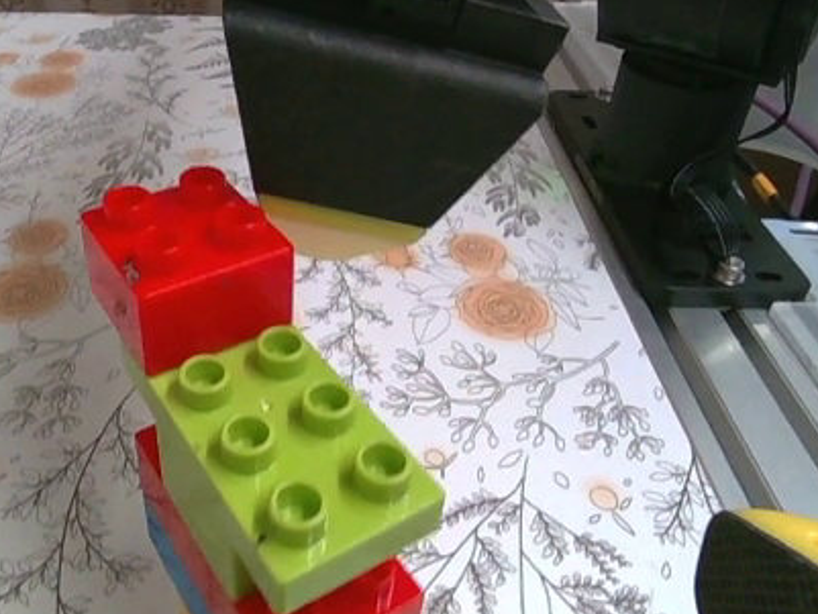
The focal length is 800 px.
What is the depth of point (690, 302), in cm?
33.5
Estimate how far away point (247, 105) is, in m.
0.143
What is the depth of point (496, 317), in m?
0.327
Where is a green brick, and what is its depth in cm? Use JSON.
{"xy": [294, 462], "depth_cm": 13.2}
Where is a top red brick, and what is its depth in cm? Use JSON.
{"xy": [192, 251], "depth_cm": 14.6}
